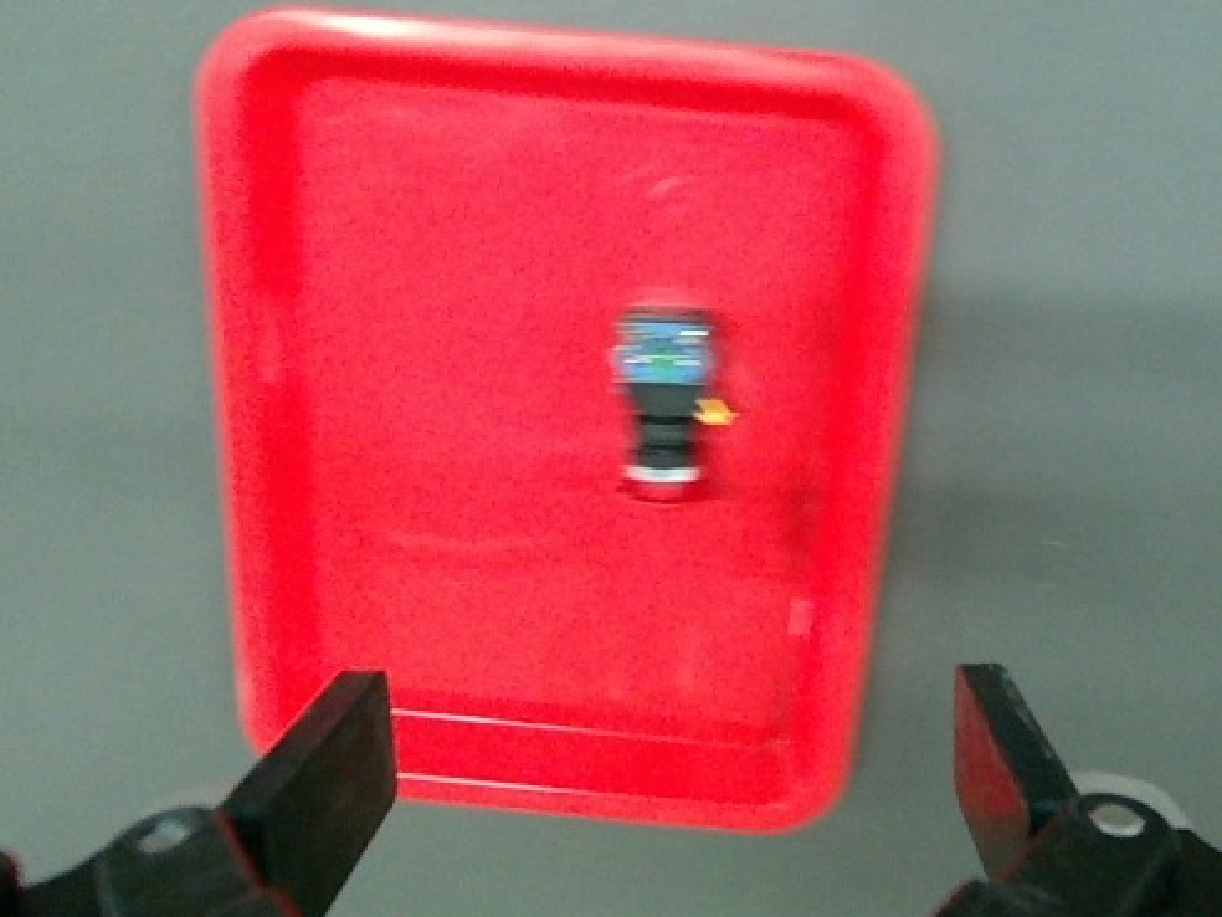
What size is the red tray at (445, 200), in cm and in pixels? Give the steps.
Physical span ≈ 27.1 cm
Opposite edges: (218, 390), (896, 452)
Span in the image = sqrt((896 - 218)^2 + (452 - 390)^2) = 681 px
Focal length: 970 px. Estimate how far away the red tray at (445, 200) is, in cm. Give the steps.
Depth = focal length * physical span / span in the image = 970 * 27.1 / 681 = 38.6 cm
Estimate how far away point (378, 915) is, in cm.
48.3
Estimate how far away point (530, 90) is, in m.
0.36
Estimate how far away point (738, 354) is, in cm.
39.3
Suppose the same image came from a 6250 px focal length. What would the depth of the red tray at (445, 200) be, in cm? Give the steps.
Depth = focal length * physical span / span in the image = 6250 * 27.1 / 681 = 248.7 cm
